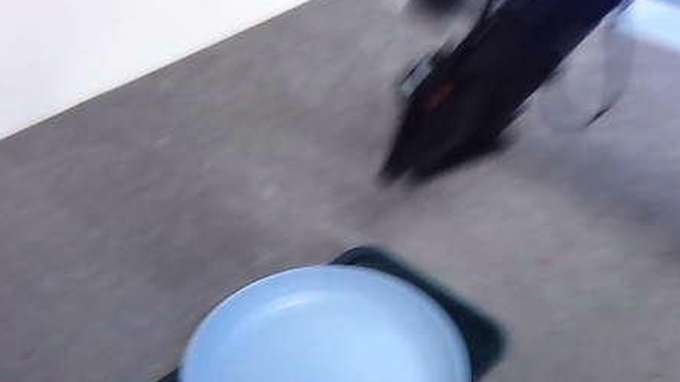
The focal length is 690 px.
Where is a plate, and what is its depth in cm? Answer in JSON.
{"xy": [350, 341], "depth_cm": 55.4}
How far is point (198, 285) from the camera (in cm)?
60.6
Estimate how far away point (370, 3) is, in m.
1.036
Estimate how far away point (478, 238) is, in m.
0.653
